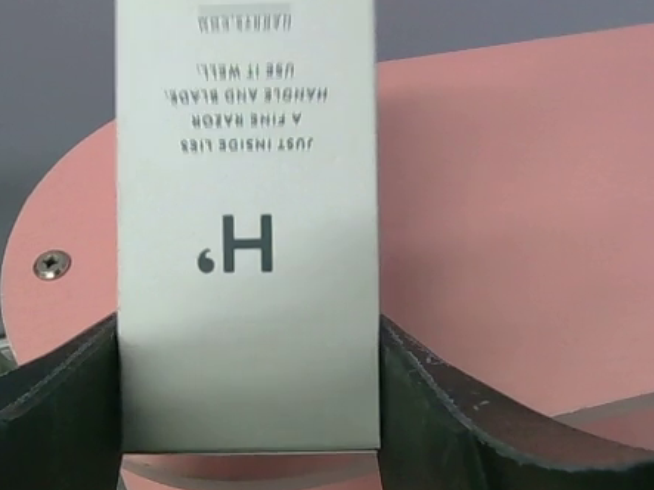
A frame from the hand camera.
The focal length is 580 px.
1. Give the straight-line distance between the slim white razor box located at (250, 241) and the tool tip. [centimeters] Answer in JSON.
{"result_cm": 3.1}
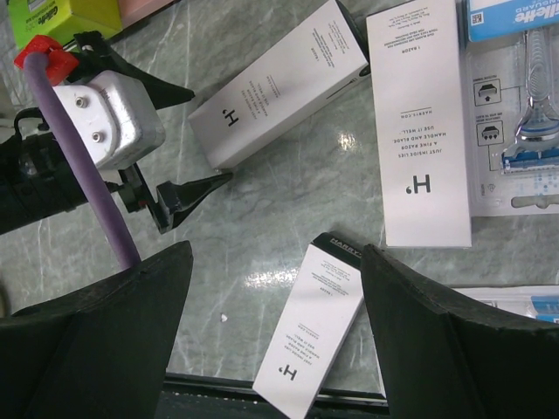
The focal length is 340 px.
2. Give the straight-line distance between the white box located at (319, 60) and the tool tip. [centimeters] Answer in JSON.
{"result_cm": 17.4}
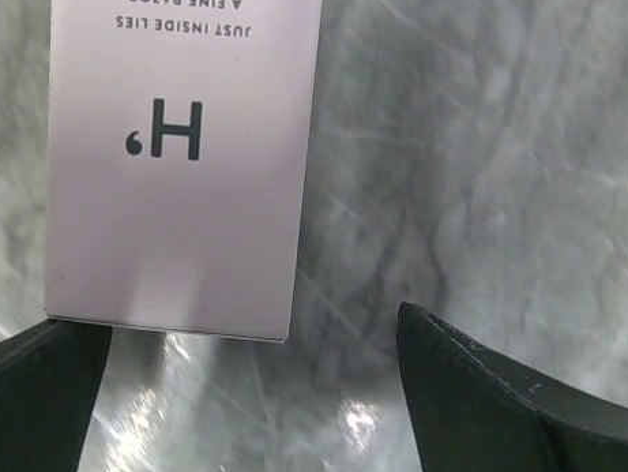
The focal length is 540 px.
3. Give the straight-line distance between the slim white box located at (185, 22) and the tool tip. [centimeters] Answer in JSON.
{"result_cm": 7.7}
